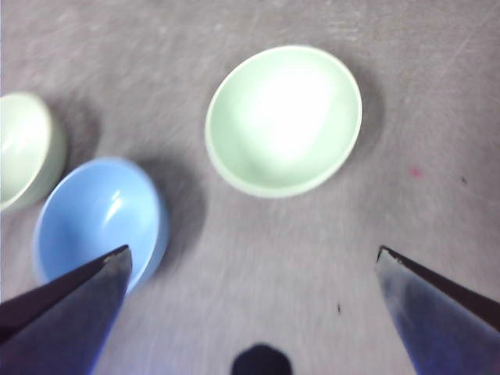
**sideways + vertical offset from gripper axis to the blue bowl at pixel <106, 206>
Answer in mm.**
163 mm to the left, 88 mm down

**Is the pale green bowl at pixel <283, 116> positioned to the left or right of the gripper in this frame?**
right

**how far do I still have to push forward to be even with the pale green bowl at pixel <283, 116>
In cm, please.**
24.6 cm

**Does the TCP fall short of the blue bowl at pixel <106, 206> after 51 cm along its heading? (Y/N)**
N

